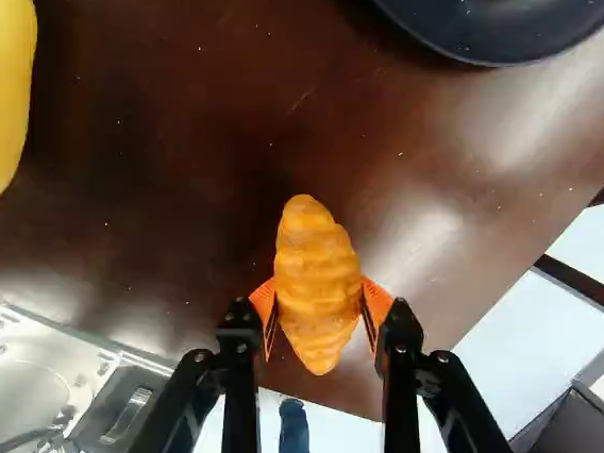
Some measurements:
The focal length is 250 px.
| range to point [488, 446] | 7.4cm. |
| front-most of point [432, 204], the croissant at [315, 285] | The croissant at [315, 285]. |
| point [504, 202] depth value | 19.7cm. |
